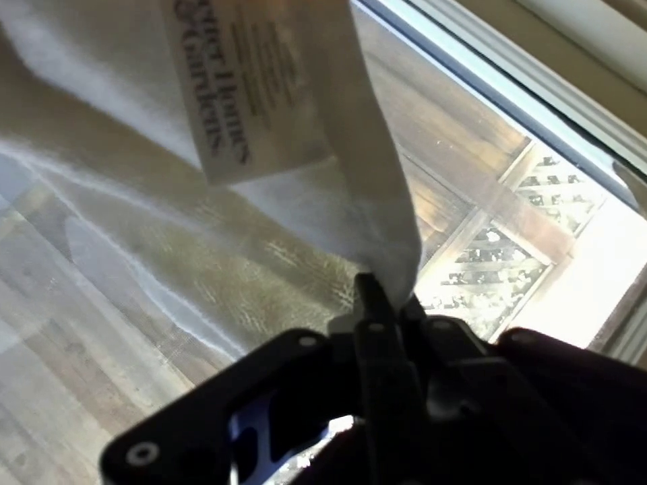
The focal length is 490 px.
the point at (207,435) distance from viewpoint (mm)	88
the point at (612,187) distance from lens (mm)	494
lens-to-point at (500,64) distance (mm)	464
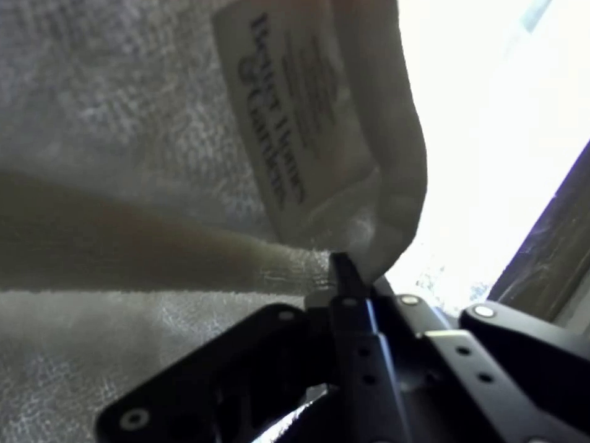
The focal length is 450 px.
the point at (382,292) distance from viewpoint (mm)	138
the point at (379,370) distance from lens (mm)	92
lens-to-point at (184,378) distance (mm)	94
